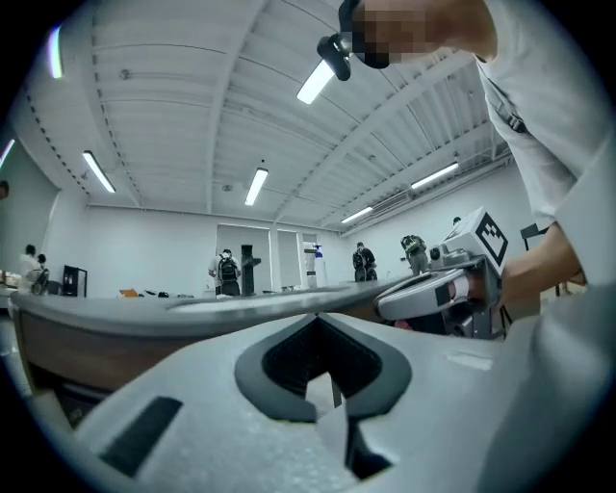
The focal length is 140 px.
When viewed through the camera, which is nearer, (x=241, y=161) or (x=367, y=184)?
(x=241, y=161)

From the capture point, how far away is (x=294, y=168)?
2.686m

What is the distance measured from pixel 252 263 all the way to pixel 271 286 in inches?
160.18

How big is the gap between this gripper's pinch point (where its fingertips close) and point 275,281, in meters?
4.502

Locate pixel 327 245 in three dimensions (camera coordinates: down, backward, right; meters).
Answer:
(0.039, -5.401, 0.553)

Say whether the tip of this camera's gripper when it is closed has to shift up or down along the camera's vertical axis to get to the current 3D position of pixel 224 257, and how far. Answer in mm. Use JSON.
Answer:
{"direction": "down", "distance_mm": 190}

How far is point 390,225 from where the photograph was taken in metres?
4.698

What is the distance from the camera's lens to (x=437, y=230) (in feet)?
11.424

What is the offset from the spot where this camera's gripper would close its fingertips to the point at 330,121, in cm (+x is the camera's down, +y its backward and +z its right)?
(-188.4, -167.7, 25.5)

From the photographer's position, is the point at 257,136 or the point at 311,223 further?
the point at 311,223

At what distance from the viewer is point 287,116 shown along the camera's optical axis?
5.321 feet

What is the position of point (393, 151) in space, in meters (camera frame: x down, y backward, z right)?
(-1.832, -2.378, 1.586)

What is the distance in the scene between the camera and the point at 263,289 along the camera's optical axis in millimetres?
4084

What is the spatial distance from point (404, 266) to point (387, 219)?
1736mm

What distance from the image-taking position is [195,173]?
222.6 centimetres

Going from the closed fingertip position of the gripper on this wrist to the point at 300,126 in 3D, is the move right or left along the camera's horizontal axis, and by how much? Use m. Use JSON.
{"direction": "left", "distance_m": 0.192}

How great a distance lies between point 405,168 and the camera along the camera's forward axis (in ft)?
9.219

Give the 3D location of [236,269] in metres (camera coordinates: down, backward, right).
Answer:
(0.443, -2.360, -1.347)

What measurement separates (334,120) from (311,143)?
0.550m

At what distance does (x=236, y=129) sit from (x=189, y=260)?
10.417 ft

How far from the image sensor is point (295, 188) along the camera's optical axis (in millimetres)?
3334

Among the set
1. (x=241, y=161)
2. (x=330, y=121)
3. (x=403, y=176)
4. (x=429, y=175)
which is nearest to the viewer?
(x=330, y=121)

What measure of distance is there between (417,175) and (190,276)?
6262 mm

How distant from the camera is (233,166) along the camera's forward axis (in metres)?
2.329

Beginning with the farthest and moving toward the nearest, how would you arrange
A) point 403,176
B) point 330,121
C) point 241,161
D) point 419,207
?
point 419,207 > point 403,176 > point 241,161 > point 330,121

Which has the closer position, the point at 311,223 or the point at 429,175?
the point at 429,175

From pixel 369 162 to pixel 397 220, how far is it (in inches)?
104.45
